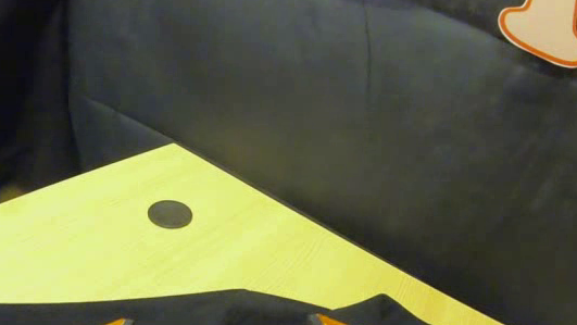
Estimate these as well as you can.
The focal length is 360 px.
How far apart, point to point, are the spot at (497, 42) and the spot at (72, 235) in m?
approx. 0.525 metres
Now determine: the spot at (384, 23) or the spot at (72, 235), which is farther from the camera?
the spot at (384, 23)
Quick sanity check: the spot at (412, 188) more than 0.7 metres out from the camera? Return a boolean.
false
Tell me the distance from the viewpoint to the spot at (497, 42). In m, please.
approx. 0.342 metres
Does the spot at (27, 1) appear deeper in the image than the spot at (475, 178)? Return a boolean.
true
